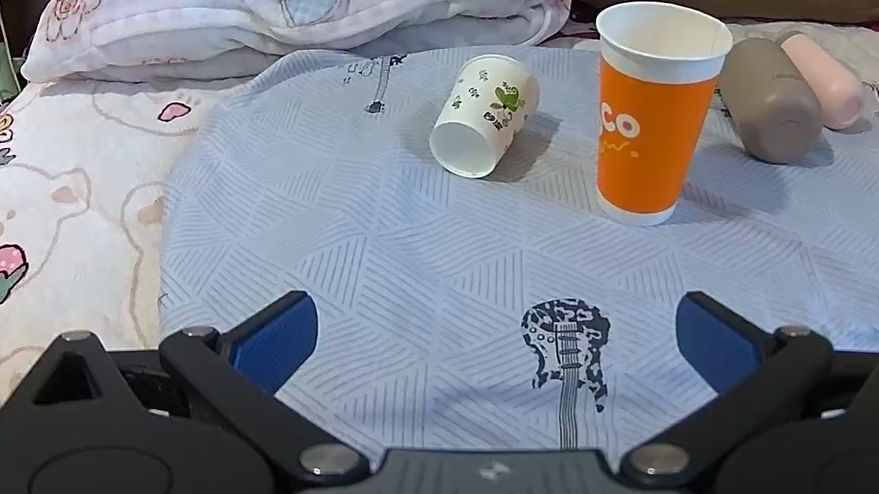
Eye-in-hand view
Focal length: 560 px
(1) If this photo is mirrored horizontally, which side of the white leaf-printed cup near (494, 96) will the orange cup near (644, 107) be on, right or left?
Solution: Left
(2) If a scanner swept across the photo starting from its left edge, which would it reach first, the orange cup near (644, 107) or the white leaf-printed cup near (494, 96)?
Solution: The white leaf-printed cup
